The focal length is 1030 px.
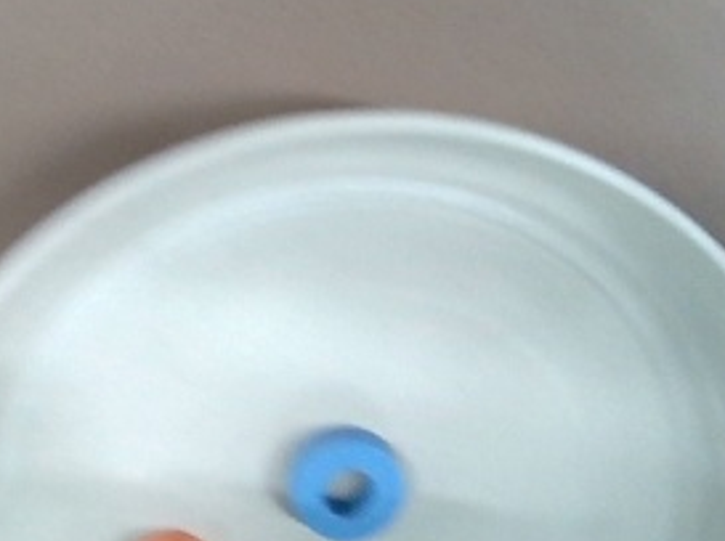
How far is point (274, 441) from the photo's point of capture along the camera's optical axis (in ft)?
0.75

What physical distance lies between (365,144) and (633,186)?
0.167ft

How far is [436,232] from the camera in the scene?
0.710 feet

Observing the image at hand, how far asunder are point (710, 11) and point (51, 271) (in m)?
0.14

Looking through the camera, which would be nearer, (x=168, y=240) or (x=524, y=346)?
(x=168, y=240)

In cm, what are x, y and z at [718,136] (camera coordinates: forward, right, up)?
(22.8, 7.4, 2.8)

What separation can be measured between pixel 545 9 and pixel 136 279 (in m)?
0.10

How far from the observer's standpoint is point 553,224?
214 mm

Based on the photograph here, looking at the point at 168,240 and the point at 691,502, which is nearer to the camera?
the point at 168,240

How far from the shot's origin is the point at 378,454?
22.9 cm

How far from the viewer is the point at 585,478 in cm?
24.1

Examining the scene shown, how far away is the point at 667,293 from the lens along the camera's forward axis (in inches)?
8.64

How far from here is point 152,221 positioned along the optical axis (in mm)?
201

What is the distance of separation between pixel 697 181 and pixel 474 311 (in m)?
0.06

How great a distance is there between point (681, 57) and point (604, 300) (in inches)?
2.08

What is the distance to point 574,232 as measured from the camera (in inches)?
8.47

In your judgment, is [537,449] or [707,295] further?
[537,449]

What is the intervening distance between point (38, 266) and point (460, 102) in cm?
9.3

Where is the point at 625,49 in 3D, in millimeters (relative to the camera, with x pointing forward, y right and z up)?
(220, 53, 46)

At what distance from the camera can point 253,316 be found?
21.9 cm

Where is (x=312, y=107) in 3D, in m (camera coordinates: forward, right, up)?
(0.214, -0.011, 0.034)
